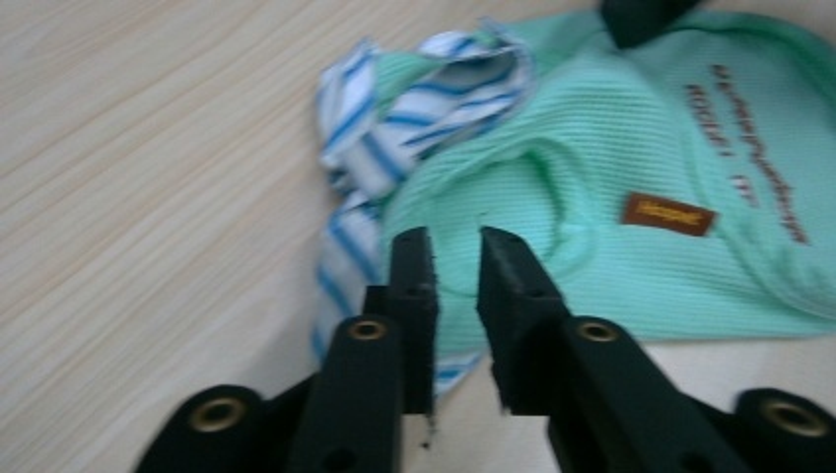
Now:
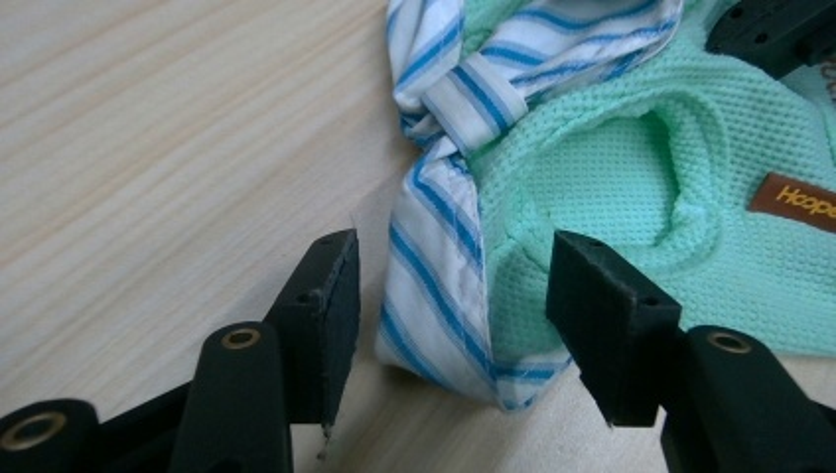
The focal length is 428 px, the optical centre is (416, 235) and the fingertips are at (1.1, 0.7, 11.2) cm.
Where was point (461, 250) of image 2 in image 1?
[363, 281]
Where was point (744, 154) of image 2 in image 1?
[609, 179]
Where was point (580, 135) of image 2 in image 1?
[471, 176]
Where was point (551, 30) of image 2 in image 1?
[438, 97]
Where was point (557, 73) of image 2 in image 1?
[438, 134]
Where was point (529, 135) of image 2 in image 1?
[418, 185]
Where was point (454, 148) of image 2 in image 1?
[365, 199]
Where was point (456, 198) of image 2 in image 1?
[362, 239]
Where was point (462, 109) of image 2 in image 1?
[367, 168]
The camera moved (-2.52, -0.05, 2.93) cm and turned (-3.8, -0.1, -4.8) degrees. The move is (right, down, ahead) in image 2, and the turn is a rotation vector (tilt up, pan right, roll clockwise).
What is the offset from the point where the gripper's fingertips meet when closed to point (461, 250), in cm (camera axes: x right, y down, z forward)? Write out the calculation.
Same point in image 1: (363, 281)
Lens distortion: small
Corrected for the turn = (363, 281) rotated by (3.8, 0.1, 4.8) degrees = (362, 248)
Shift in x = 362 - 461 = -99 px
Pixels from centre = 362 - 416 = -54 px
Depth = (focal length × move right - pixels from centre × move ahead) / shift = (428 × (-2.52) - (-54) × 2.93) / (-99) = (-1078.56 - (-158.22)) / (-99) = -920.34 / (-99) = 9.3 cm
Right of the camera = (x - centre x) × depth / focal length = (461 - 416) × 9.3 / 428 = 1.0 cm
Down from the camera = (y - centre y) × depth / focal length = (250 - 235) × 9.3 / 428 = 0.3 cm
Offset = (right, down, depth) - fingertips = (1.0, 0.3, 9.3) - (1.1, 0.7, 11.2) = (-0.1, -0.4, -1.9) cm
Between the fingers? yes
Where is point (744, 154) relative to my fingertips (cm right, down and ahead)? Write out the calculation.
Same point in image 1: (609, 179)
Lens distortion: small
Corrected for the turn = (609, 179) rotated by (3.8, 0.1, 4.8) degrees = (617, 166)
Shift in x = 617 - 744 = -127 px
Pixels from centre = 617 - 416 = 201 px
Depth = (focal length × move right - pixels from centre × move ahead) / shift = (428 × (-2.52) - 201 × 2.93) / (-127) = (-1078.56 - 588.93) / (-127) = -1667.49 / (-127) = 13.1 cm
Right of the camera ≈ 10.2 cm
Down from the camera ≈ -2.5 cm
Offset = (right, down, depth) - fingertips = (10.2, -2.5, 13.1) - (1.1, 0.7, 11.2) = (9.1, -3.2, 1.9) cm
Between the fingers? no
